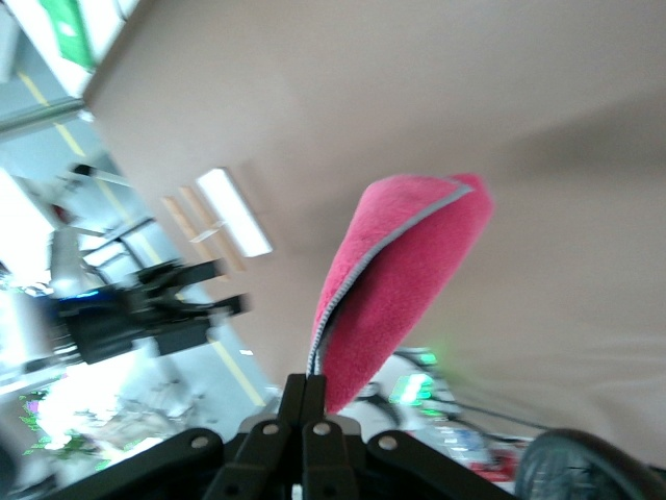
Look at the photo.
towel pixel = (406,282)
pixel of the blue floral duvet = No blue floral duvet in view
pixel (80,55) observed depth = 41 inches
